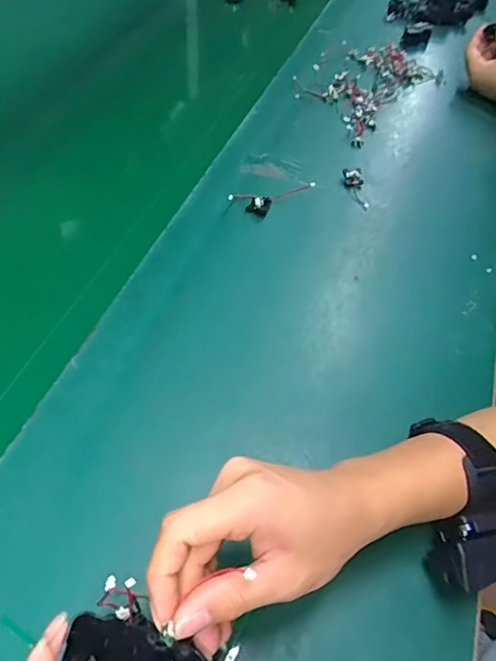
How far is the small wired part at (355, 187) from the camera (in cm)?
61.9
